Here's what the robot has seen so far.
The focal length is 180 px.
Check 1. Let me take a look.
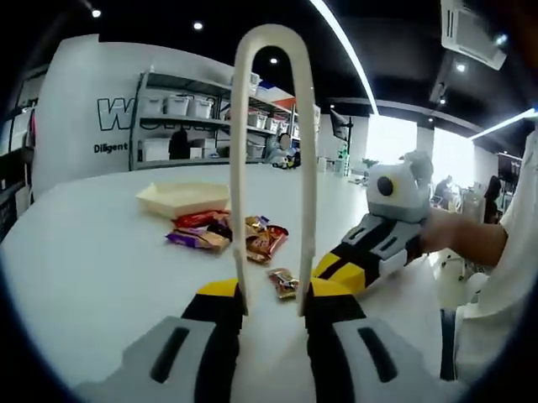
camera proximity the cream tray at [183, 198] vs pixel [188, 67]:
cream tray at [183, 198]
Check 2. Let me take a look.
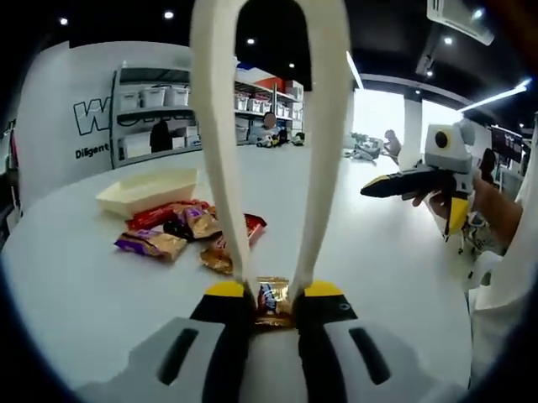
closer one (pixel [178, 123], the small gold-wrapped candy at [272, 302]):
small gold-wrapped candy at [272, 302]
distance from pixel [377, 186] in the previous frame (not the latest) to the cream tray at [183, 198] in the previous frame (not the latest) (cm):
37
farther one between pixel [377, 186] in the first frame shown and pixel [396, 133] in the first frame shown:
pixel [396, 133] in the first frame shown
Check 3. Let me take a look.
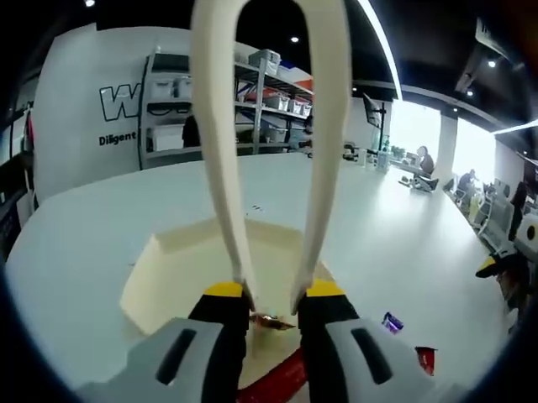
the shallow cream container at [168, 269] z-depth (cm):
17
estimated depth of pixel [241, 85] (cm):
233
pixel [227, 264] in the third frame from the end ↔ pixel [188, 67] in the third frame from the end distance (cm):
311
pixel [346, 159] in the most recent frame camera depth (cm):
130
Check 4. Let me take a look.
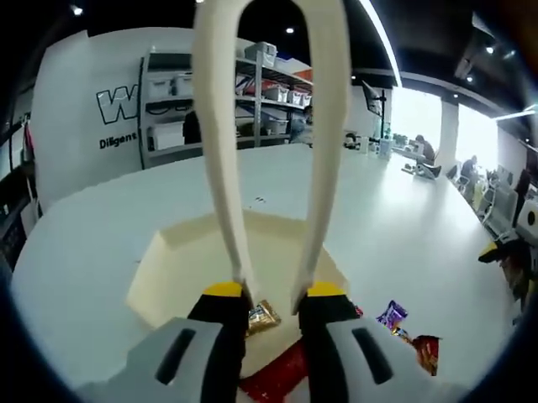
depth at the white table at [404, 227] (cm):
27
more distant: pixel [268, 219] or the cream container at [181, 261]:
pixel [268, 219]
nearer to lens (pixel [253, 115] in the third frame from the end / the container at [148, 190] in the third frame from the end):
container at [148, 190] in the third frame from the end
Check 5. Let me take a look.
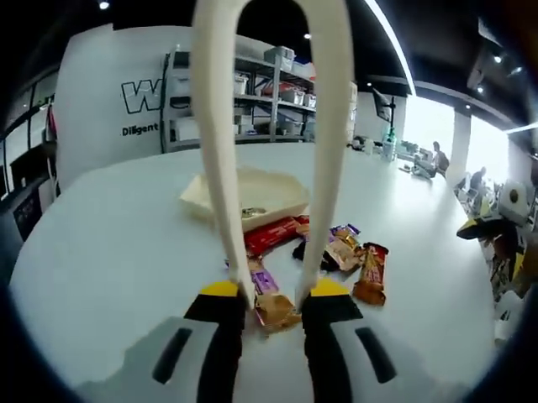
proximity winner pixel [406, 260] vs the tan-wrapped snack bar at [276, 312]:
tan-wrapped snack bar at [276, 312]
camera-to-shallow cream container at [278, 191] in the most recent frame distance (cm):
34
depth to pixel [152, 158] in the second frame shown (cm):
167
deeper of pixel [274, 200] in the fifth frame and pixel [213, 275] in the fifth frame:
pixel [274, 200] in the fifth frame
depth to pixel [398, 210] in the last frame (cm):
32
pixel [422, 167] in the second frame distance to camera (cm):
19
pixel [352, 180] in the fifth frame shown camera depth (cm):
49
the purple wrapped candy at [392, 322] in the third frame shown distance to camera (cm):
12
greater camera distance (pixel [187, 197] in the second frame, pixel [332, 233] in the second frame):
pixel [187, 197] in the second frame
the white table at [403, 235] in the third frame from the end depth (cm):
29
